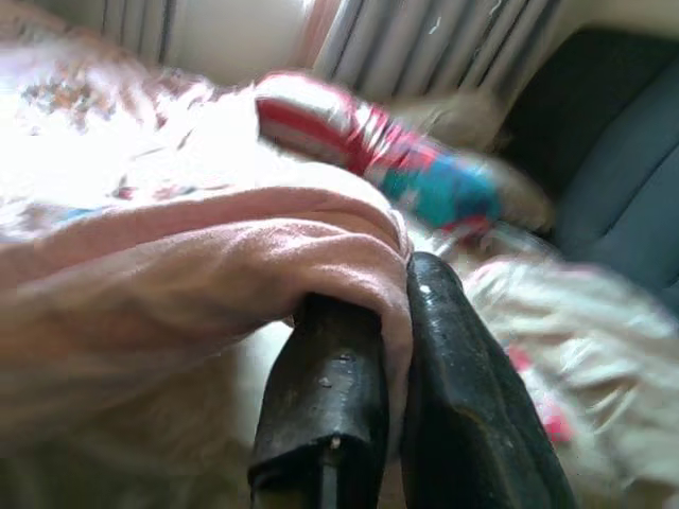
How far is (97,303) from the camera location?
0.10 m

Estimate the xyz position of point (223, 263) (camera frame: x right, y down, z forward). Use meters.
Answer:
(-0.020, 0.002, 0.074)

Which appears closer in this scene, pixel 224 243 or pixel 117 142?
pixel 224 243

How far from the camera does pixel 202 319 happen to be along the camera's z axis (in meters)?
0.09

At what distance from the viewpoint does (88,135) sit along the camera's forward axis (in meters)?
0.86

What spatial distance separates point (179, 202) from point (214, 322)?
1.41 inches

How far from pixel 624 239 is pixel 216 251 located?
40.77 inches

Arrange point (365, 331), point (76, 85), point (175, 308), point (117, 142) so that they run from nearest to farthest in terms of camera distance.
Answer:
1. point (365, 331)
2. point (175, 308)
3. point (117, 142)
4. point (76, 85)

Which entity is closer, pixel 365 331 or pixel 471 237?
pixel 365 331

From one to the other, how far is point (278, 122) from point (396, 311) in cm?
100.0

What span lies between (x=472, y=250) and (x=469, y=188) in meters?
0.14

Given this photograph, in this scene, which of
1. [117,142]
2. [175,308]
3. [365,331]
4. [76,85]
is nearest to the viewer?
[365,331]

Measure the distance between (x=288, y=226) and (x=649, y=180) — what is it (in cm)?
104.3

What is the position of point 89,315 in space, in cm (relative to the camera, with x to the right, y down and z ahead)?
(-6.0, 1.6, 10.4)

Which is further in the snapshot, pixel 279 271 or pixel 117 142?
pixel 117 142

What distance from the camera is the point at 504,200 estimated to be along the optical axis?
979mm

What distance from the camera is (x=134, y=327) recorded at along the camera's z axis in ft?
0.32

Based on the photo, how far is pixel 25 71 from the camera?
96.0 cm

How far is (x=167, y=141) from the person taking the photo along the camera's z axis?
2.992ft

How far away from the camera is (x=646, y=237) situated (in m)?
0.86

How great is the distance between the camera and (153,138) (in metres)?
0.91

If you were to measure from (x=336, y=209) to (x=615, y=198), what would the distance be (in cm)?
103.7

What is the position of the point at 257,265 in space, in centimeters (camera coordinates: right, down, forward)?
(-1.3, 0.2, 7.0)
